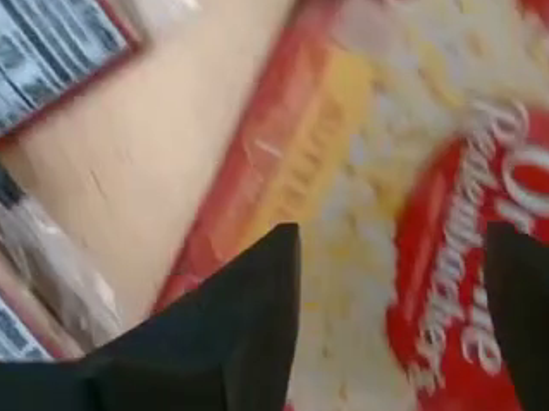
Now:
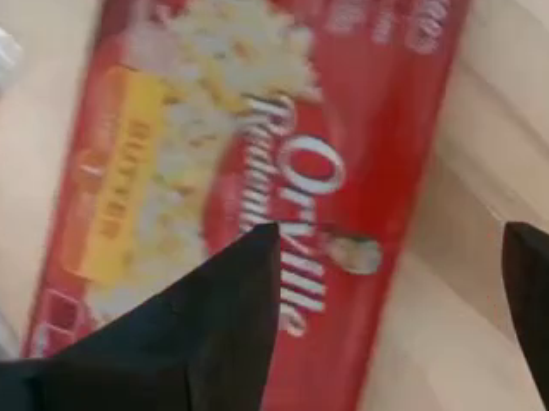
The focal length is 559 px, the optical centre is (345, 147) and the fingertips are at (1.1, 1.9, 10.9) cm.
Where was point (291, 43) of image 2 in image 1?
[536, 49]
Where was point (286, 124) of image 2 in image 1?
[516, 133]
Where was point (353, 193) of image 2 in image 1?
out of view
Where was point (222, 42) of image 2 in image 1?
[454, 34]
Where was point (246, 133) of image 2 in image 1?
[466, 135]
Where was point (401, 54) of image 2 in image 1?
out of view
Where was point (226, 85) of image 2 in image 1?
[451, 80]
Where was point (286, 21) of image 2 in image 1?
[534, 25]
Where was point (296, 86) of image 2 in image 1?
[535, 94]
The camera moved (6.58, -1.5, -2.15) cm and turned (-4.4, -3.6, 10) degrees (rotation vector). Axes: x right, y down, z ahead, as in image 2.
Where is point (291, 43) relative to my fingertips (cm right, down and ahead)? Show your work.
In image 1: (536, 49)
Lens distortion: small
Corrected for the turn = (536, 49) rotated by (4.4, 3.6, -10) degrees = (555, -35)
Shift in x = 555 - 291 = 264 px
Pixels from centre = 555 - 345 = 210 px
Depth = (focal length × move right - pixels from centre × move ahead) / shift = (559 × 6.58 - 210 × (-2.15)) / 264 = (3678.22 - (-451.5)) / 264 = 4129.72 / 264 = 15.6 cm
Right of the camera = (x - centre x) × depth / focal length = (291 - 345) × 15.6 / 559 = -1.5 cm
Down from the camera = (y - centre y) × depth / focal length = (43 - 147) × 15.6 / 559 = -2.9 cm
From the fingertips = (right, down, depth) - fingertips = (-1.5, -2.9, 15.6) - (1.1, 1.9, 10.9) = (-2.6, -4.8, 4.7) cm
Between the fingers? no
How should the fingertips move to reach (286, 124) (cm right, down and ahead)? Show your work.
In image 1: (516, 133)
Lens distortion: small
Corrected for the turn = (516, 133) rotated by (4.4, 3.6, -10) degrees = (547, 56)
Shift in x = 547 - 286 = 261 px
Pixels from centre = 547 - 345 = 202 px
Depth = (focal length × move right - pixels from centre × move ahead) / shift = (559 × 6.58 - 202 × (-2.15)) / 261 = (3678.22 - (-434.3)) / 261 = 4112.52 / 261 = 15.8 cm
Right of the camera = (x - centre x) × depth / focal length = (286 - 345) × 15.8 / 559 = -1.7 cm
Down from the camera = (y - centre y) × depth / focal length = (124 - 147) × 15.8 / 559 = -0.7 cm
From the fingertips = (right, down, depth) - fingertips = (-1.7, -0.7, 15.8) - (1.1, 1.9, 10.9) = (-2.8, -2.6, 4.9) cm
Between the fingers? no
